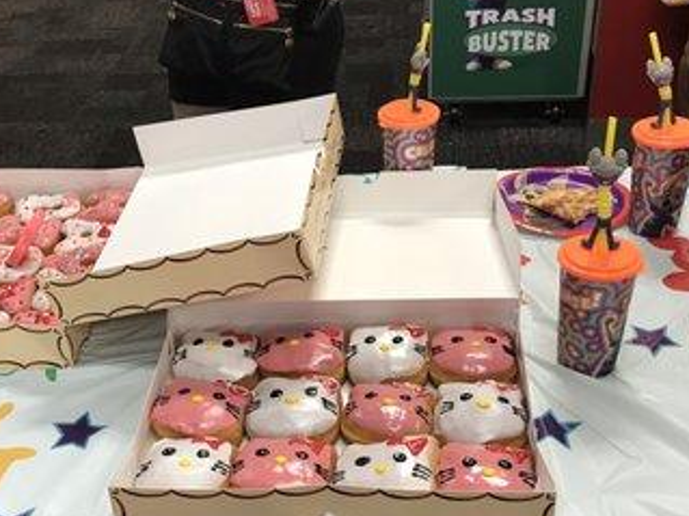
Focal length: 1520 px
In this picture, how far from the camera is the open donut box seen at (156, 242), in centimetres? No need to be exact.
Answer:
Around 138 centimetres.
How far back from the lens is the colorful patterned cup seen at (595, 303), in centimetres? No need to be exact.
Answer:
Around 129 centimetres.
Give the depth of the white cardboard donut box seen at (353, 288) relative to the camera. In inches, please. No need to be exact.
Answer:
Around 55 inches.
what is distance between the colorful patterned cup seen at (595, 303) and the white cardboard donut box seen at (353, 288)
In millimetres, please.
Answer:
Around 232 millimetres.
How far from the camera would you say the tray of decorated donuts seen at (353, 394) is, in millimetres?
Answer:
Around 1321 millimetres.
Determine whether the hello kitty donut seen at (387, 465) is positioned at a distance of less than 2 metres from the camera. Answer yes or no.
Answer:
Yes.
